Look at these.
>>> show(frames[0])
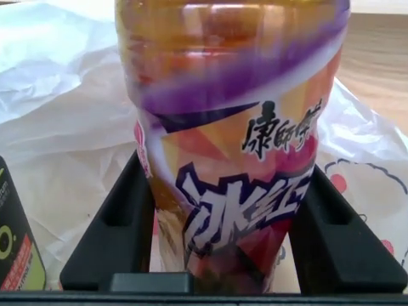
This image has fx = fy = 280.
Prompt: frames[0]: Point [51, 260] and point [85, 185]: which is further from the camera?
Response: point [85, 185]

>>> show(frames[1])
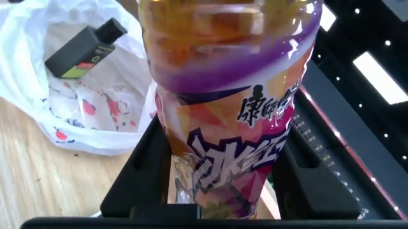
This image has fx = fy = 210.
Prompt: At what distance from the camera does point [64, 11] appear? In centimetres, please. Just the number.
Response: 32.7

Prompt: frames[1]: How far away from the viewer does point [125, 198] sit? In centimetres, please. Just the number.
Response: 6.8

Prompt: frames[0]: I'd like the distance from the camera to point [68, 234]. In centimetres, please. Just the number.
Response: 18.2

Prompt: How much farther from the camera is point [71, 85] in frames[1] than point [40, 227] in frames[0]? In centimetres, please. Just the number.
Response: 15.4

